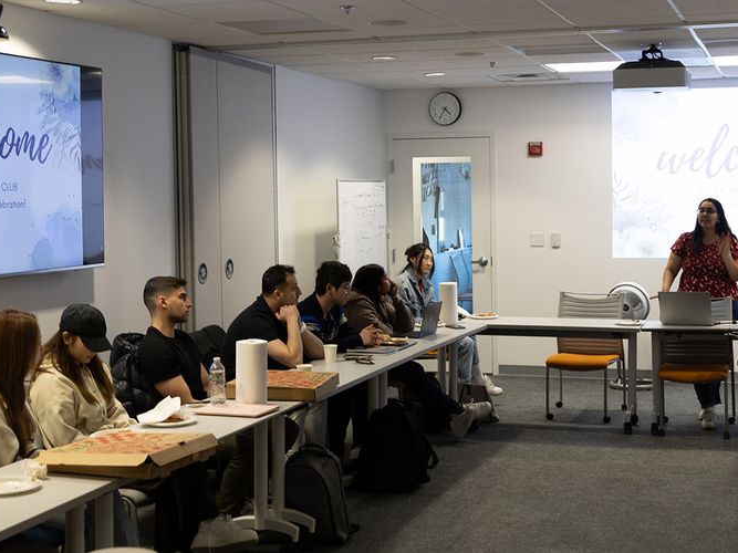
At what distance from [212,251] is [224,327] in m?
0.57

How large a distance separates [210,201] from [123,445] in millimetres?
3945

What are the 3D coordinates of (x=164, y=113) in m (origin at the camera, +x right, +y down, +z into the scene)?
(-1.23, -0.99, 7.29)

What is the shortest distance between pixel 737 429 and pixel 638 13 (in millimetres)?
2932

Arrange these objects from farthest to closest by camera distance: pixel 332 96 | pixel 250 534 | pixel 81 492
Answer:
pixel 332 96 > pixel 250 534 > pixel 81 492

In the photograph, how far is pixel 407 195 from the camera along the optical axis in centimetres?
1078

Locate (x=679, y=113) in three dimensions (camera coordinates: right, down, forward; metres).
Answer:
(2.63, -1.38, 9.90)

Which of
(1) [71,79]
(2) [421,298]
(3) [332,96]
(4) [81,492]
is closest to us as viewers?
(4) [81,492]

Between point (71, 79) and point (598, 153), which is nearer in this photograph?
point (71, 79)

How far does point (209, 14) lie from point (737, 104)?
524 cm

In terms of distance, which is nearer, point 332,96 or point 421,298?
point 421,298

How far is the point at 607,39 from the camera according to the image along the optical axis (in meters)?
7.23

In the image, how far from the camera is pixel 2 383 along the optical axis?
4042mm

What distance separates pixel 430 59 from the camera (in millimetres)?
8272

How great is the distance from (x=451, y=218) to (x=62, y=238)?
5214mm

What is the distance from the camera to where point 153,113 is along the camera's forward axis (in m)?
7.18

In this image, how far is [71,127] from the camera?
6284mm

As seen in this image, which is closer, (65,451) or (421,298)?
(65,451)

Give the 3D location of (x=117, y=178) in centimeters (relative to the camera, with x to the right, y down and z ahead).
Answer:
(-141, -55, 682)

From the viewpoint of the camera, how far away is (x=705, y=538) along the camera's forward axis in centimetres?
521

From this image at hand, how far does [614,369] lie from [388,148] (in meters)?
2.85

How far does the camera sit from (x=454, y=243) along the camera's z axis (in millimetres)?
10894

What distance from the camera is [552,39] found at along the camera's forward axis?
7265 millimetres
